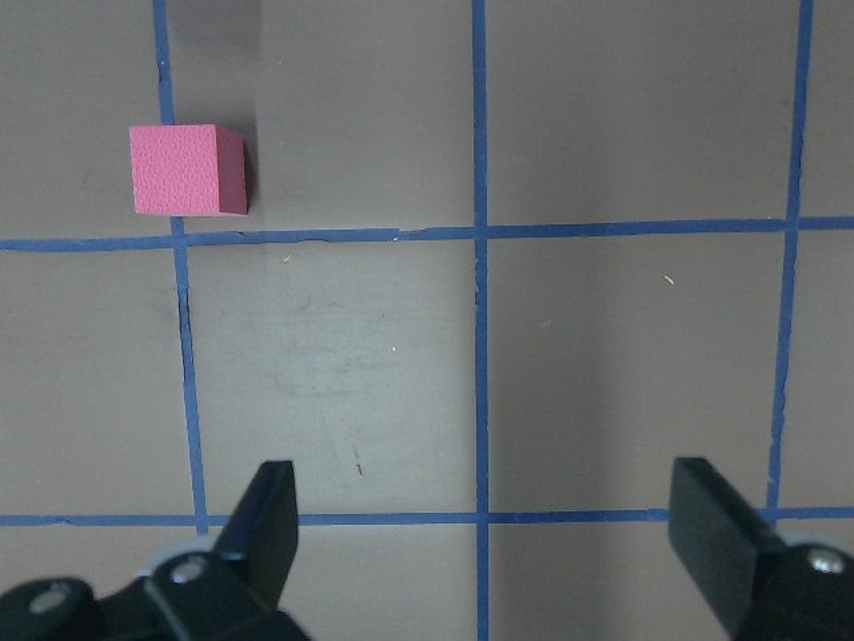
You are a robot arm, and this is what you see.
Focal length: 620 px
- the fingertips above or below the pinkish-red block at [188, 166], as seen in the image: below
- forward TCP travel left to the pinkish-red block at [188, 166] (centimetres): 29.0
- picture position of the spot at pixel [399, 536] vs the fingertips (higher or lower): lower
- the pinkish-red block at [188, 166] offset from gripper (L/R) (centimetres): 19.0 to the left
